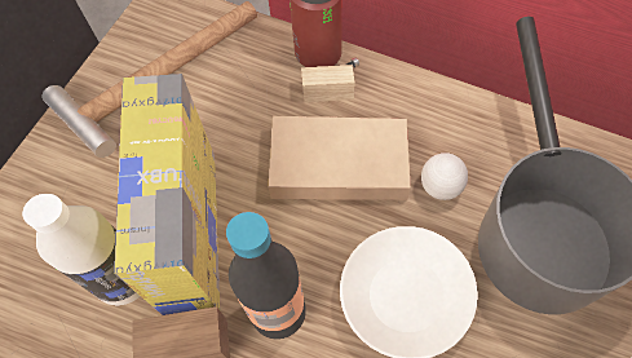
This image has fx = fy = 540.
what is distance of the plate at x=409, y=292 to the camera
In m, please. 0.605
I need to know which of the block at x=180, y=341 and the jar at x=316, y=13 is farther from the camera. jar
Depth to the hammer at x=162, y=65, please. In m, please. 0.743
Which is nearest the camera out of the point at x=181, y=253 and the point at x=500, y=135? point at x=181, y=253
